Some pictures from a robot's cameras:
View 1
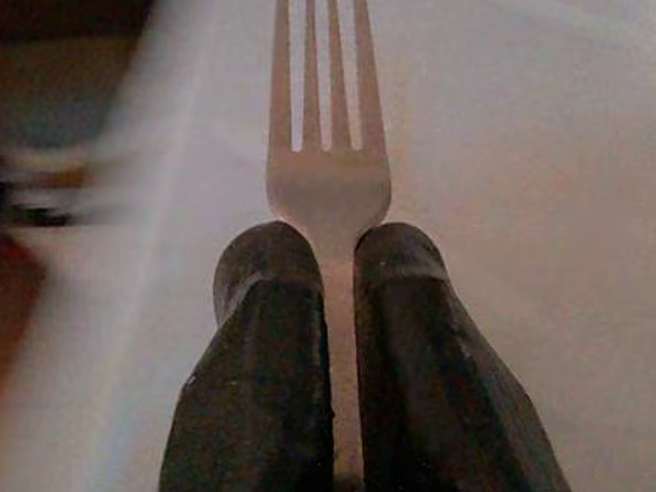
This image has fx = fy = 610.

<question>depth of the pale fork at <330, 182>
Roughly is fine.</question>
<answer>11 centimeters</answer>
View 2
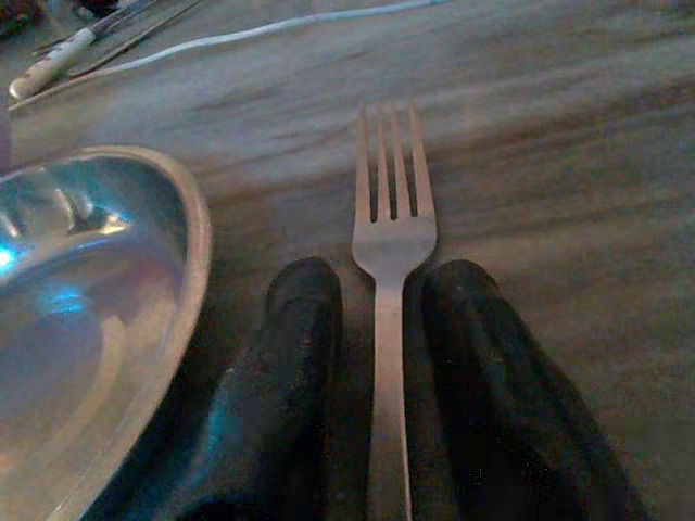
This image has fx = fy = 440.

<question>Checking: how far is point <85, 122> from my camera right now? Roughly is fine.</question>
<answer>22 centimeters</answer>
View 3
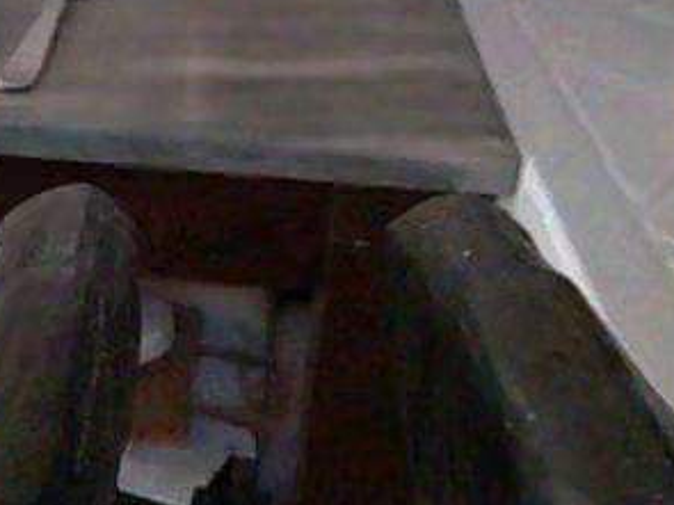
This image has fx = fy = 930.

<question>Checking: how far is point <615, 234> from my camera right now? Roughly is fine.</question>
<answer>31 centimeters</answer>
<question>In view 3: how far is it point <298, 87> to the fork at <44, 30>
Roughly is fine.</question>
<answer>12 centimeters</answer>
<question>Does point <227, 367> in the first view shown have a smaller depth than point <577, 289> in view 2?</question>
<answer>yes</answer>
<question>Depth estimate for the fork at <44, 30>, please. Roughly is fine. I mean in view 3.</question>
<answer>40 centimeters</answer>
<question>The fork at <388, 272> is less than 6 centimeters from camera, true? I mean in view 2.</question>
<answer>no</answer>
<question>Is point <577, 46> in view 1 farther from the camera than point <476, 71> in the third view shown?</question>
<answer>no</answer>
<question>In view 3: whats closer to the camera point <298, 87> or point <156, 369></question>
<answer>point <298, 87></answer>
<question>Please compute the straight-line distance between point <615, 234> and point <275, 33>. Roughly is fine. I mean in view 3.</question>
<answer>20 centimeters</answer>
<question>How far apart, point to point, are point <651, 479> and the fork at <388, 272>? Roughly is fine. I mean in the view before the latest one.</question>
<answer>6 centimeters</answer>
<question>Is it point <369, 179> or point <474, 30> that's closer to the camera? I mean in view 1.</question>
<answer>point <369, 179></answer>
